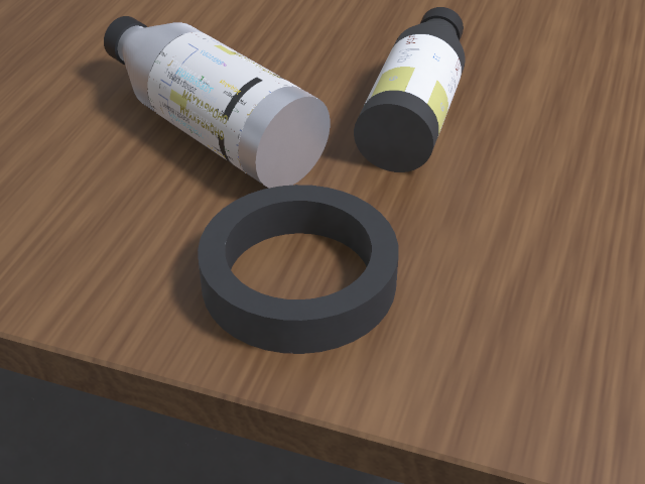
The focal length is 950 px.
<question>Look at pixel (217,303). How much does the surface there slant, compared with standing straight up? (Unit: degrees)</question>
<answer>0 degrees</answer>
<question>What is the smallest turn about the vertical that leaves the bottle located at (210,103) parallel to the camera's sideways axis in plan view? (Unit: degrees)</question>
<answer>46 degrees</answer>
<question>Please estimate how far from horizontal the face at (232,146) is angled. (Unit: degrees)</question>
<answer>86 degrees</answer>
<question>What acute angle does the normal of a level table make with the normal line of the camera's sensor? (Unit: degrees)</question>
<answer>48 degrees</answer>
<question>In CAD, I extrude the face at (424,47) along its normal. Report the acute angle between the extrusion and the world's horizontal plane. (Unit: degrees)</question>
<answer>85 degrees</answer>
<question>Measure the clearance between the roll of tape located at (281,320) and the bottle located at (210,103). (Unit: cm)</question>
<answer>1.5cm</answer>
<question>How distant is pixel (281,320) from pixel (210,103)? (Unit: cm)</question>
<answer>15.8cm</answer>
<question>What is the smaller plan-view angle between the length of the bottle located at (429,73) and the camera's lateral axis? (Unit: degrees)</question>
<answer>73 degrees</answer>
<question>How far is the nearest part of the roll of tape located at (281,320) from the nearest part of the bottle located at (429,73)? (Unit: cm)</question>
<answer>5.5cm</answer>
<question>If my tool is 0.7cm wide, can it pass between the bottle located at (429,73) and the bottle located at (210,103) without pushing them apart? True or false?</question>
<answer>true</answer>
